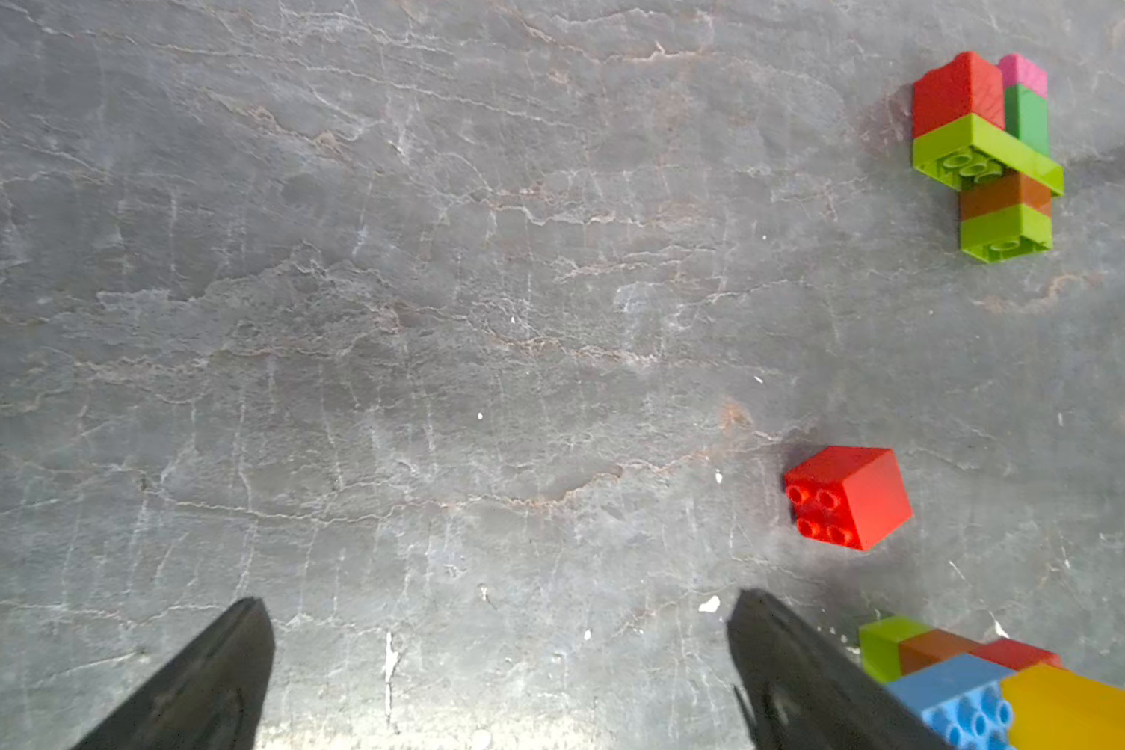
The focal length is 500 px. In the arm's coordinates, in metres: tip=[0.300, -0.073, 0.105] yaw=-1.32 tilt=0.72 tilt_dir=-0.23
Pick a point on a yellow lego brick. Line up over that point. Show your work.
Yellow lego brick: pixel (1091, 735)
Going straight down, the gripper lands at: (396, 533)
Gap right in the image ≈ 0.239 m
Gap up in the image ≈ -0.069 m
Image right, in the arm's axes = (cos(yaw), sin(yaw)) = (cos(-1.32), sin(-1.32)) = (0.248, -0.969)
Image up, in the arm's axes = (-sin(yaw), cos(yaw)) = (0.969, 0.248)
Move = gap right * image right + gap up * image up = 0.239 * (0.248, -0.969) + (-0.069) * (0.969, 0.248) = (-0.008, -0.249) m
New position = tip + move = (0.300, -0.073) + (-0.008, -0.249) = (0.292, -0.322) m
Distance to move = sqrt((-0.008)^2 + (-0.249)^2) = 0.249 m
Lined up to begin with (within 0.02 m)? 0.249 >= 0.02, so no
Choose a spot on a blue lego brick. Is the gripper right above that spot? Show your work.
Blue lego brick: pixel (951, 694)
Going straight down, the gripper lands at: (396, 533)
Gap right in the image ≈ 0.212 m
Gap up in the image ≈ -0.064 m
Image right, in the arm's axes = (cos(yaw), sin(yaw)) = (cos(-1.32), sin(-1.32)) = (0.248, -0.969)
Image up, in the arm's axes = (-sin(yaw), cos(yaw)) = (0.969, 0.248)
Move = gap right * image right + gap up * image up = 0.212 * (0.248, -0.969) + (-0.064) * (0.969, 0.248) = (-0.009, -0.221) m
New position = tip + move = (0.300, -0.073) + (-0.009, -0.221) = (0.291, -0.294) m
Distance to move = sqrt((-0.009)^2 + (-0.221)^2) = 0.221 m
Lined up (within 0.02 m)? 0.221 >= 0.02, so no
